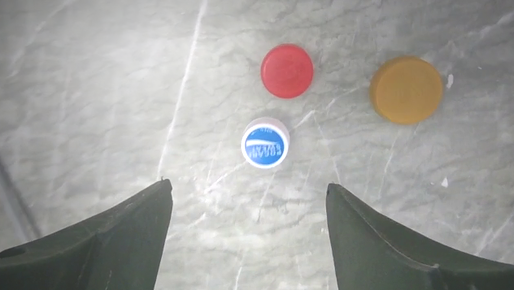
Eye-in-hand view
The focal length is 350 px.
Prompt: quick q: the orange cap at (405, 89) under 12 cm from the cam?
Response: no

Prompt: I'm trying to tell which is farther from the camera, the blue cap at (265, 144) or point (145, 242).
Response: The blue cap at (265, 144) is further.

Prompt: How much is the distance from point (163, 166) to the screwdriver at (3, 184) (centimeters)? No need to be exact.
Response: About 12 cm, straight-line.

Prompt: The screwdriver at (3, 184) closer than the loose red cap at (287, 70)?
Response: no

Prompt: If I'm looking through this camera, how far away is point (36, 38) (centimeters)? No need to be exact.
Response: 23 cm, roughly.

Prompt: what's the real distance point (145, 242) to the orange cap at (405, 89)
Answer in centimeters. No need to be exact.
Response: I get 16 cm.

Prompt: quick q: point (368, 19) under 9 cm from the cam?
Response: no

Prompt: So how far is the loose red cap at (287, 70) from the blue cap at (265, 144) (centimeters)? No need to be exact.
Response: They're about 5 cm apart.

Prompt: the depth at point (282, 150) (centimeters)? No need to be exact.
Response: Somewhere near 22 cm.

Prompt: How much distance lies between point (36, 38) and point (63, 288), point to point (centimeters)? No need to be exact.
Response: Roughly 21 cm in a straight line.

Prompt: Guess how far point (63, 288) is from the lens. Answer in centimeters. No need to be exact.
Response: It's 7 cm away.

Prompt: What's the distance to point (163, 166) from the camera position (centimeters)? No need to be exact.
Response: Close to 25 cm.

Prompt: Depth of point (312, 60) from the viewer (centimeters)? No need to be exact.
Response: Around 21 cm.

